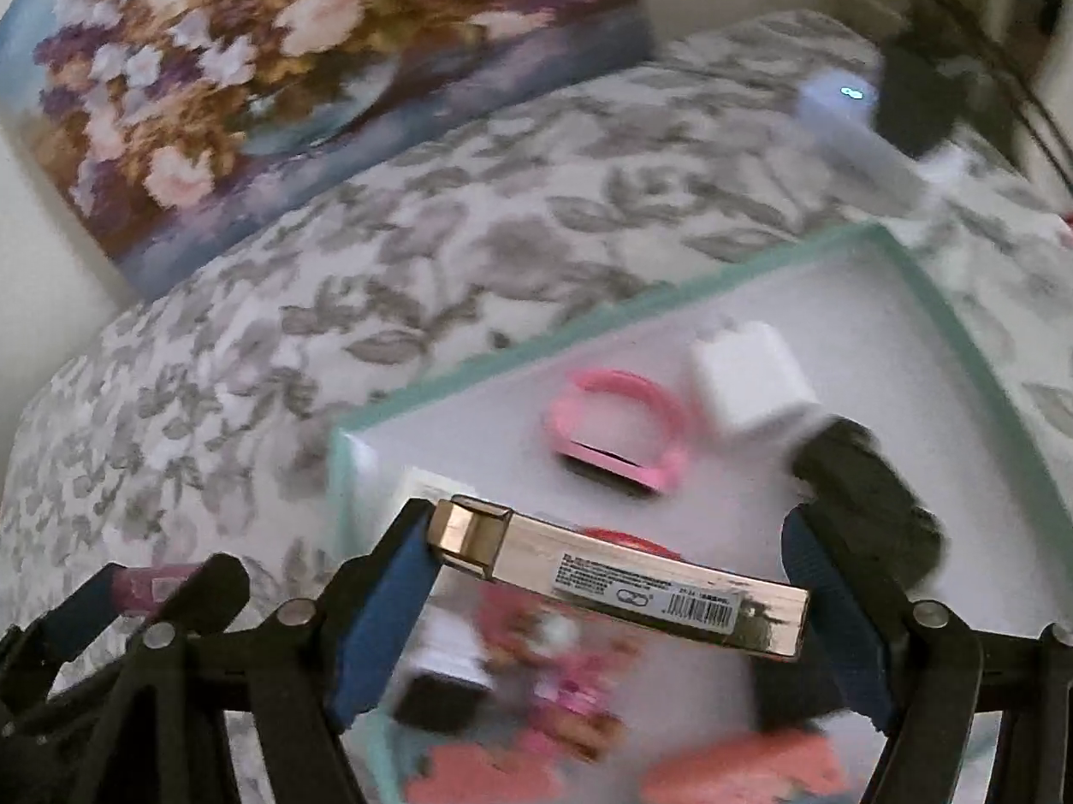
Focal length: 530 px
Question: If depth is the z coordinate along the optical axis, pointing away from the lens, is the depth of the gold lighter higher than that of the flower painting?
1: yes
2: no
Answer: 2

Question: Mirror the photo across its vertical centre line. From the flower painting, which way is the pink wristband now, right or left?
1: right
2: left
Answer: 2

Question: In a frame centered on the white charger plug with image x pointing right, is the x coordinate of the flower painting negative or positive?
1: negative
2: positive
Answer: 1

Question: If you ran np.fliplr on the photo, which side would the white charger plug appear on, left or right?
1: right
2: left
Answer: 2

Question: For an observer way out past the gold lighter and the flower painting, facing the camera, which would be the foreground object, the gold lighter or the flower painting?
1: the flower painting
2: the gold lighter
Answer: 1

Question: Which side of the photo is the tray near [919, 373] not on, right or left?
1: right
2: left
Answer: 2

